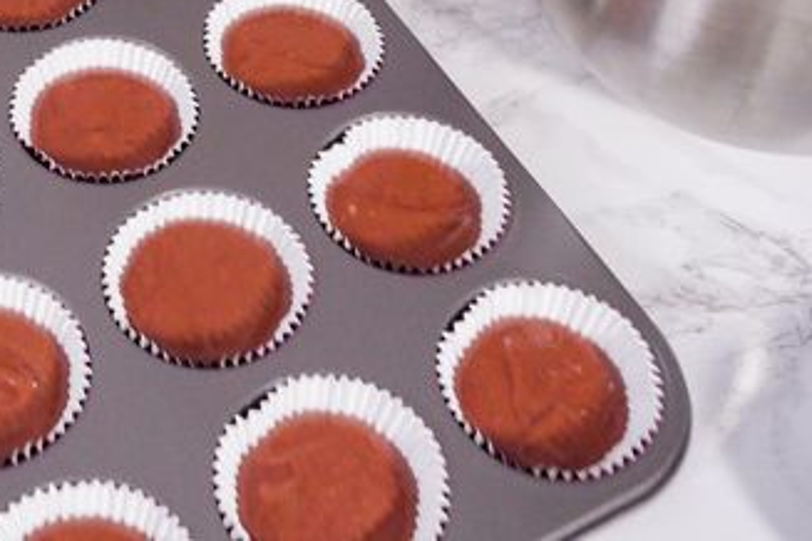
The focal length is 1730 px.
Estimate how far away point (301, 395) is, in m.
0.53
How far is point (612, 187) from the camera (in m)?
0.61
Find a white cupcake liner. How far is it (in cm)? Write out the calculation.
Position in the image: (579, 323)
Edges: (463, 313), (661, 410)
Size in pixels = √((661 - 463)² + (410 - 313)²) = 220 px
Physical size ≈ 6.9 cm
Distance from the camera = focal length · physical size / size in pixels = 1730 · 6.9 / 220 = 54.3 cm
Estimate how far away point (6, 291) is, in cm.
55.1
